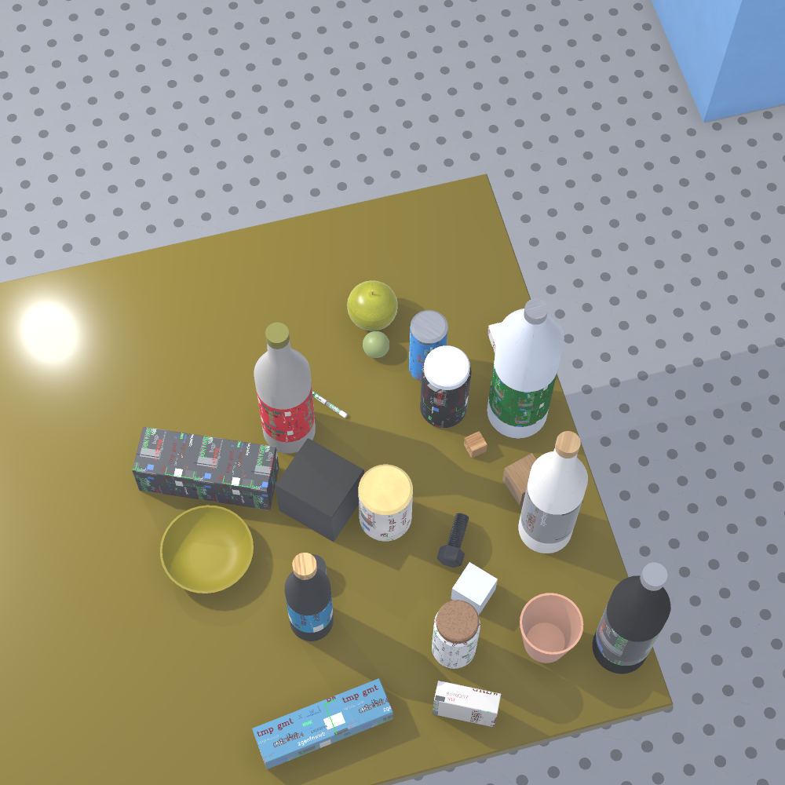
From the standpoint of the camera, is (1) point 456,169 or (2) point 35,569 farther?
(1) point 456,169

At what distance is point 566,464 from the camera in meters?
1.97

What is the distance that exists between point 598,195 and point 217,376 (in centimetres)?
116.8

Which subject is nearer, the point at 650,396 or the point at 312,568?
the point at 312,568

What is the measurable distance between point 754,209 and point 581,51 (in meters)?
0.52

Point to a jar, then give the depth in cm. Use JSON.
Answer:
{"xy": [455, 633], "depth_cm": 202.0}

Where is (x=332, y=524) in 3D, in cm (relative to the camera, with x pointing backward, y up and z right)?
(-214.6, -18.0, -8.2)

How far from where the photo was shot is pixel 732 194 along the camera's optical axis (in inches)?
125.92

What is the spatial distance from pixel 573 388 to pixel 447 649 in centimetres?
104.9

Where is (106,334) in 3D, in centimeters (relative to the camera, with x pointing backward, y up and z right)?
(-234.8, 8.6, -42.7)

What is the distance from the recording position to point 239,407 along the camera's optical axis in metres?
2.30

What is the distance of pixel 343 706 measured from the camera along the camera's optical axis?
81.45 inches

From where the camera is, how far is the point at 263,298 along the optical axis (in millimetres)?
2376

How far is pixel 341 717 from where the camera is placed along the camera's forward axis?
2.06 metres

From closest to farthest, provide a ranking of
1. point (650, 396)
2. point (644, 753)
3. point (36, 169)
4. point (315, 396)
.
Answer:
point (315, 396) → point (644, 753) → point (650, 396) → point (36, 169)

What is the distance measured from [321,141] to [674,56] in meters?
0.78

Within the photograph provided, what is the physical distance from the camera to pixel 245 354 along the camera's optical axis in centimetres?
233.5

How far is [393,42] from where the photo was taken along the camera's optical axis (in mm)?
3357
